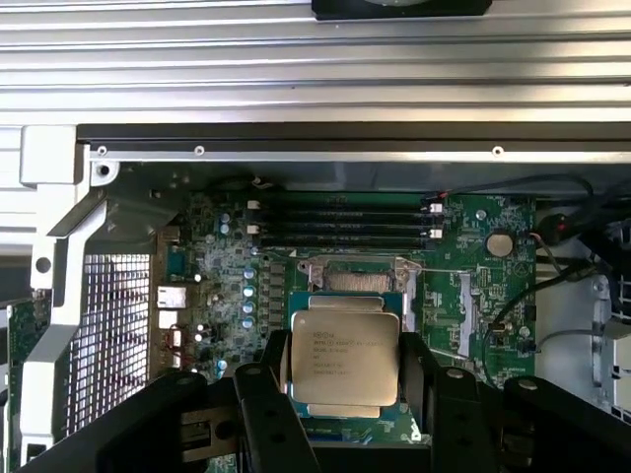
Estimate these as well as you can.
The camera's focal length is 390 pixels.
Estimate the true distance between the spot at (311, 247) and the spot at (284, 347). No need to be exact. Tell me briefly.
It's about 20 cm.
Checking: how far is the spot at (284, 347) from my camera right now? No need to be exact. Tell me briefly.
About 13 cm from the camera.
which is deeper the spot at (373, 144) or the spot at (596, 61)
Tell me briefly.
My answer is the spot at (596, 61).
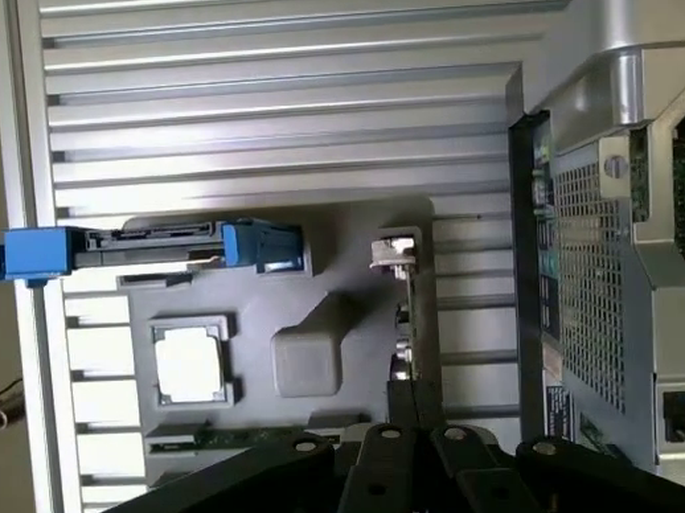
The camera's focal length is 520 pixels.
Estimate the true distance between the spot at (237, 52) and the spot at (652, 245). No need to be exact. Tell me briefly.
It's about 29 cm.
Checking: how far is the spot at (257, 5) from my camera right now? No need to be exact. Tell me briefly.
About 36 cm from the camera.
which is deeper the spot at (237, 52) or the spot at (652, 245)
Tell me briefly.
My answer is the spot at (237, 52).
